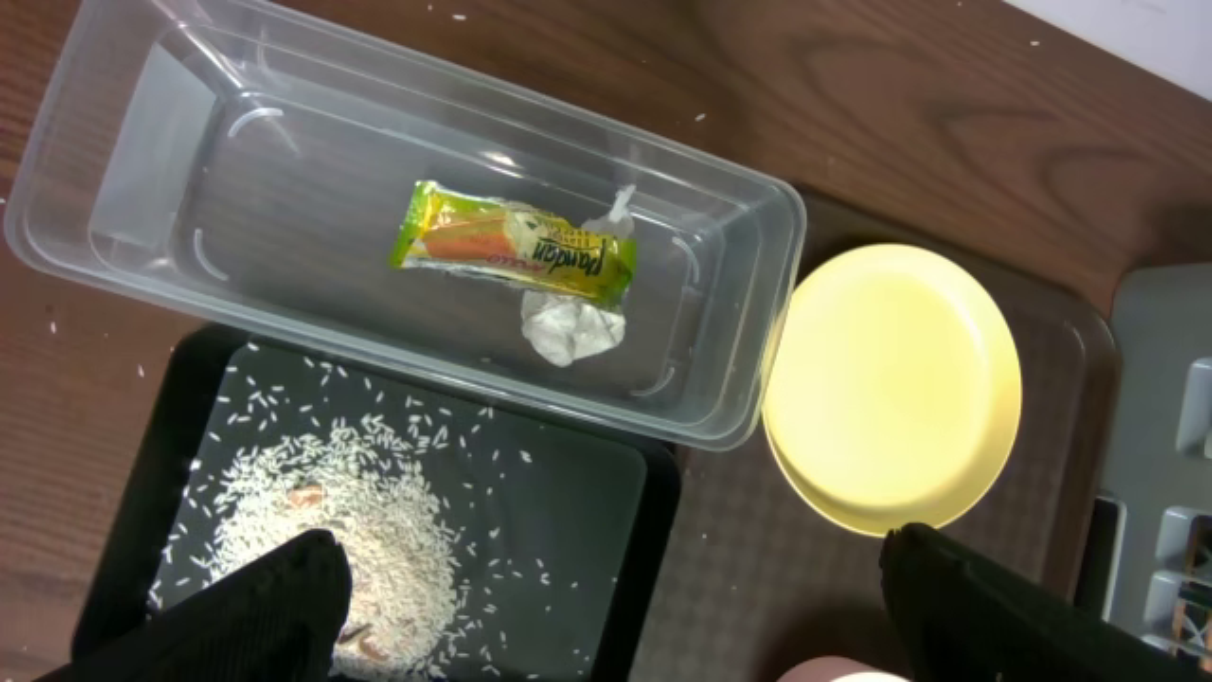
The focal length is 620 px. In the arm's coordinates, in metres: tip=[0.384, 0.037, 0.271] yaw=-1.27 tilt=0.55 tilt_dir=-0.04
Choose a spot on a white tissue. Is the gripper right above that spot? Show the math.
White tissue: pixel (570, 330)
Going straight down, the gripper lands at: (514, 426)
Error right in the picture ~ 0.028 m
Error up in the picture ~ 0.056 m
Picture right, in the arm's axes = (cos(yaw), sin(yaw)) = (cos(-1.27), sin(-1.27)) = (0.296, -0.955)
Picture up, in the arm's axes = (-sin(yaw), cos(yaw)) = (0.955, 0.296)
Move = error right * picture right + error up * picture up = 0.028 * (0.296, -0.955) + 0.056 * (0.955, 0.296) = (0.062, -0.010) m
Goal = tip + move = (0.384, 0.037) + (0.062, -0.010) = (0.446, 0.027) m
Distance to move = sqrt(0.062**2 + (-0.010)**2) = 0.063 m
Lined up (within 0.02 m)? 0.063 >= 0.02, so no
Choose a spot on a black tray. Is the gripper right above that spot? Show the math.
Black tray: pixel (588, 529)
Going straight down, the gripper lands at: (514, 426)
Error right in the picture ~ 0.046 m
Error up in the picture ~ -0.062 m
Picture right, in the arm's axes = (cos(yaw), sin(yaw)) = (cos(-1.27), sin(-1.27)) = (0.296, -0.955)
Picture up, in the arm's axes = (-sin(yaw), cos(yaw)) = (0.955, 0.296)
Move = error right * picture right + error up * picture up = 0.046 * (0.296, -0.955) + (-0.062) * (0.955, 0.296) = (-0.046, -0.062) m
Goal = tip + move = (0.384, 0.037) + (-0.046, -0.062) = (0.338, -0.025) m
Distance to move = sqrt((-0.046)**2 + (-0.062)**2) = 0.077 m
Lined up (within 0.02 m)? 0.077 >= 0.02, so no
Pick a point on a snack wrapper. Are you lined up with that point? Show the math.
Snack wrapper: pixel (468, 235)
Going straight down, the gripper lands at: (514, 426)
Error right in the picture ~ -0.029 m
Error up in the picture ~ 0.107 m
Picture right, in the arm's axes = (cos(yaw), sin(yaw)) = (cos(-1.27), sin(-1.27)) = (0.296, -0.955)
Picture up, in the arm's axes = (-sin(yaw), cos(yaw)) = (0.955, 0.296)
Move = error right * picture right + error up * picture up = -0.029 * (0.296, -0.955) + 0.107 * (0.955, 0.296) = (0.094, 0.059) m
Goal = tip + move = (0.384, 0.037) + (0.094, 0.059) = (0.478, 0.096) m
Distance to move = sqrt(0.094**2 + 0.059**2) = 0.111 m
Lined up (within 0.02 m)? 0.111 >= 0.02, so no
